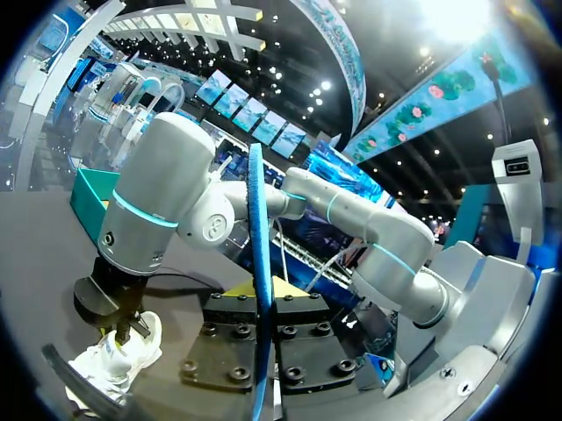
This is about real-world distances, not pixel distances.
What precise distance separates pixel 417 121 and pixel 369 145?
203.4 centimetres

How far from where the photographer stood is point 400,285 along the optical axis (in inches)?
10.28

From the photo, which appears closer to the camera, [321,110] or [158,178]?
[158,178]

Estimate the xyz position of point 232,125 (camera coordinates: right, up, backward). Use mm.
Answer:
(-1595, 3173, -6404)

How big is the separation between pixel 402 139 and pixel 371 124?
0.941 metres

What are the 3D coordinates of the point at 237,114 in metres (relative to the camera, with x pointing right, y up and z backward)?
(-1.407, 3.631, -6.329)

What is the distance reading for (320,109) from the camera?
16.834 feet

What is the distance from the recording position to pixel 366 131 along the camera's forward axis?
14.718 ft

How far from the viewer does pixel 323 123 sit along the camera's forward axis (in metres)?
5.649

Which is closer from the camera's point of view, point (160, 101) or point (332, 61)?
point (332, 61)

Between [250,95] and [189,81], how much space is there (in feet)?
8.931

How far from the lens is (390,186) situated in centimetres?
614.4

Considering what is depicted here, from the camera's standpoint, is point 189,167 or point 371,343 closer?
point 189,167

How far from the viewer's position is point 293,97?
17.922ft

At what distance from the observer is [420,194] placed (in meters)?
5.173

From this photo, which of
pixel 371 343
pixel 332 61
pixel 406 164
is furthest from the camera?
pixel 406 164

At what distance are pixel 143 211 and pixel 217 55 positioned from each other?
24.374 ft

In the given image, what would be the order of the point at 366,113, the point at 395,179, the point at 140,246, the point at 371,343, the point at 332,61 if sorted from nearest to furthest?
1. the point at 140,246
2. the point at 371,343
3. the point at 332,61
4. the point at 366,113
5. the point at 395,179

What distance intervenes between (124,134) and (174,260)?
5.298 m

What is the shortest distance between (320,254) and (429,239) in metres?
2.265

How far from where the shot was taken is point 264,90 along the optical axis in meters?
6.016

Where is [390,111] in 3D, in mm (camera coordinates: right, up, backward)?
(2726, 2309, -3304)

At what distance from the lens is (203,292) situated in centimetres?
58.7
